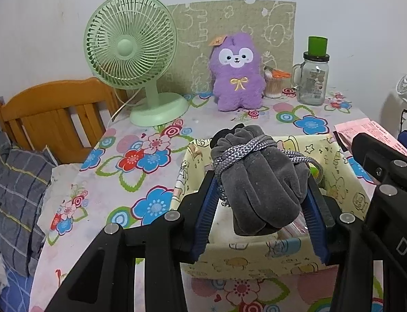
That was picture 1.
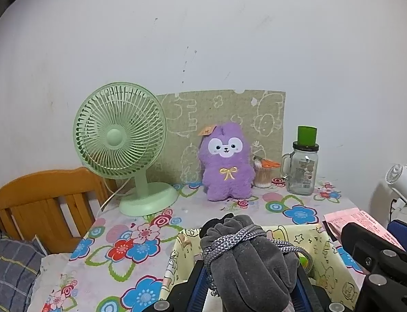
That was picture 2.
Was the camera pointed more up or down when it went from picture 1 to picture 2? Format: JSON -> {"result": "up"}
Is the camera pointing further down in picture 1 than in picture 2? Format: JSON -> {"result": "yes"}
